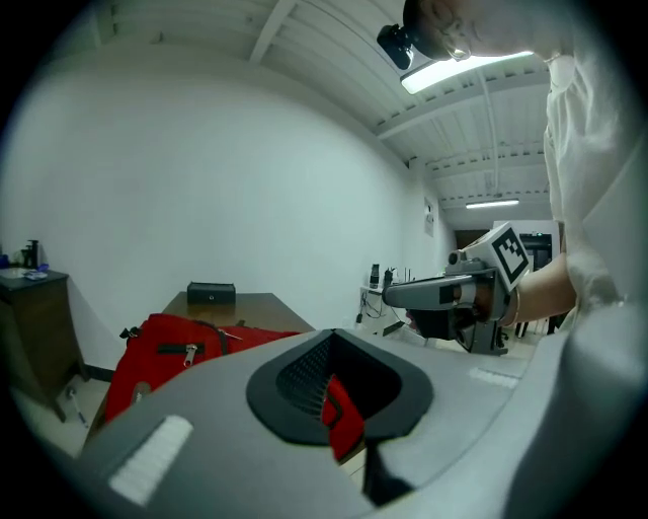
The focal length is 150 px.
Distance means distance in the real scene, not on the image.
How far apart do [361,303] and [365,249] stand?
0.562m

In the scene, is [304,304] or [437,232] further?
[437,232]

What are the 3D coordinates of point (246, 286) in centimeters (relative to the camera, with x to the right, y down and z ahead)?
(-50.2, 17.7, 89.8)

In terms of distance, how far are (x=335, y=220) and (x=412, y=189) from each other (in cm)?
166.1

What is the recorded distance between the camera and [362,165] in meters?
1.448

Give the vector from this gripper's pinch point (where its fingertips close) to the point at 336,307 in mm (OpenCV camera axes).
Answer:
(92, 393, 1234)

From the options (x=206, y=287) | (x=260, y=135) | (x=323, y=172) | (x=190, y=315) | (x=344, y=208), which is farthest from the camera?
(x=344, y=208)

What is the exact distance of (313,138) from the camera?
1.088 metres

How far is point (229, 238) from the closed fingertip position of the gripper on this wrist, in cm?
93.6

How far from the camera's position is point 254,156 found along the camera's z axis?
0.851 m

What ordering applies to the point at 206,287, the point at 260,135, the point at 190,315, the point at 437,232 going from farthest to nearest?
the point at 437,232 → the point at 260,135 → the point at 206,287 → the point at 190,315

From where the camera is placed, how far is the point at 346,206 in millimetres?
1343

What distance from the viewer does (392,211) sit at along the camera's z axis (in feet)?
5.915

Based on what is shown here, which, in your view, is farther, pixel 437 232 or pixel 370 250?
pixel 437 232

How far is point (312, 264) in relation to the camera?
3.852 ft

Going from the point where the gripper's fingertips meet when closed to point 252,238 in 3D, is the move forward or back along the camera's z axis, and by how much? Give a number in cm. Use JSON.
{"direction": "forward", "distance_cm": 79.5}

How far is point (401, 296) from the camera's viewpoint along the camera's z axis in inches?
6.31

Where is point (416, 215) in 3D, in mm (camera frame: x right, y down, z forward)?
(1335, -634, 2009)

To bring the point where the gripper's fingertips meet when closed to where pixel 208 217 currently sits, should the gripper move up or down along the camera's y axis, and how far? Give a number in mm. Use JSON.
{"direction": "up", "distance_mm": 290}

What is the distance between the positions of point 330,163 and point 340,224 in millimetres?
548

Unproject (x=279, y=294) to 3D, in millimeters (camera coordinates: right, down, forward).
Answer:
(-321, 254, 1035)

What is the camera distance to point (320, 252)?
1209 millimetres

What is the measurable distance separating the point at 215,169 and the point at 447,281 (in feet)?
3.705

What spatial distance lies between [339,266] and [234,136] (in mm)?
1266

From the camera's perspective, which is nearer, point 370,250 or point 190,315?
point 190,315

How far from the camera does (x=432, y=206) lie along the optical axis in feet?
7.339

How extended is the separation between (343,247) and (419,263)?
1.302 m
